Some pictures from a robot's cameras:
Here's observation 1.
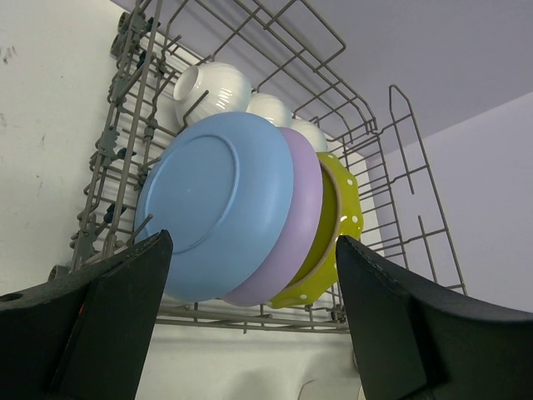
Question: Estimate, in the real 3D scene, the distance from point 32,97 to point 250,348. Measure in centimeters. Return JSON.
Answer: {"value_cm": 42}

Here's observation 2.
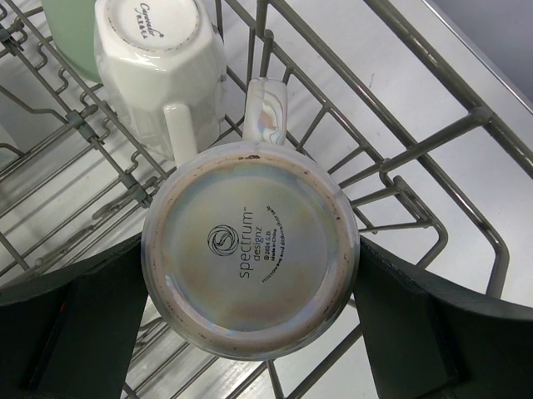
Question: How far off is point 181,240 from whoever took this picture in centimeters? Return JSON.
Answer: {"value_cm": 12}

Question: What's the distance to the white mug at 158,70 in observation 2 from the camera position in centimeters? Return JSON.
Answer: {"value_cm": 17}

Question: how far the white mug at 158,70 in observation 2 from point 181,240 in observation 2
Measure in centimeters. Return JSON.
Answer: {"value_cm": 10}

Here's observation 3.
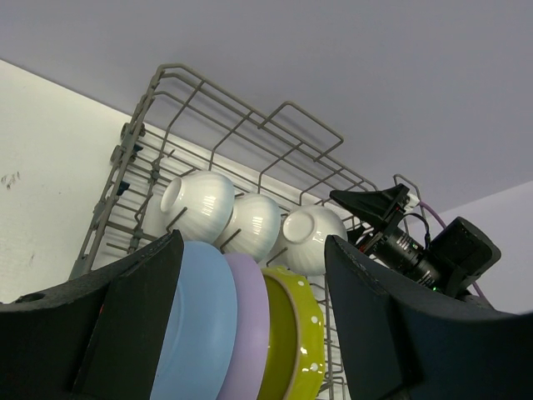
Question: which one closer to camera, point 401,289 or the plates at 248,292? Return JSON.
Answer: {"value": "point 401,289"}

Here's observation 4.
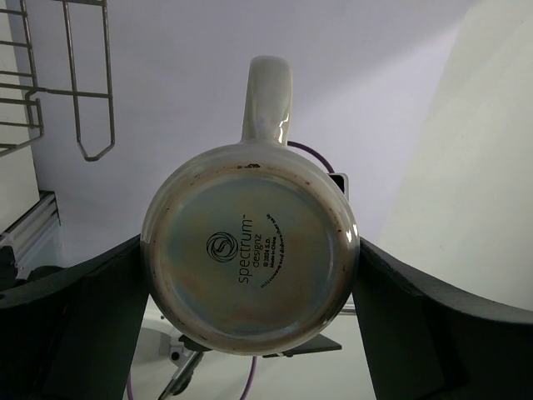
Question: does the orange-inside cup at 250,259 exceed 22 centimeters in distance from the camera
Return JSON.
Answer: {"value": false}

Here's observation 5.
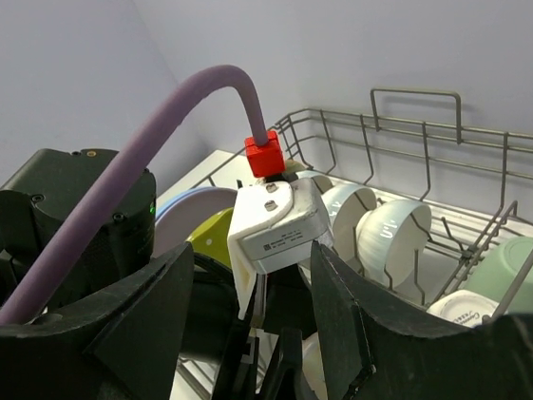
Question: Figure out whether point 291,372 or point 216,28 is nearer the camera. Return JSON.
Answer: {"value": "point 291,372"}

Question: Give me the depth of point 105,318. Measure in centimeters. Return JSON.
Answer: {"value_cm": 7}

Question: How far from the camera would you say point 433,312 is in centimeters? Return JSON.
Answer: {"value_cm": 31}

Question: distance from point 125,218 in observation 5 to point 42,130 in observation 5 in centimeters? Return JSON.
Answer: {"value_cm": 78}

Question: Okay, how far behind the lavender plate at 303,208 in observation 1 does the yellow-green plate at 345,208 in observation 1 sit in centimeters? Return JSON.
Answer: {"value_cm": 5}

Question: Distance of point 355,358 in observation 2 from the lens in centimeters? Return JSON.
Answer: {"value_cm": 32}

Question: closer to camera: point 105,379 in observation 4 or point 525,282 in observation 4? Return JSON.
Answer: {"value": "point 105,379 in observation 4"}

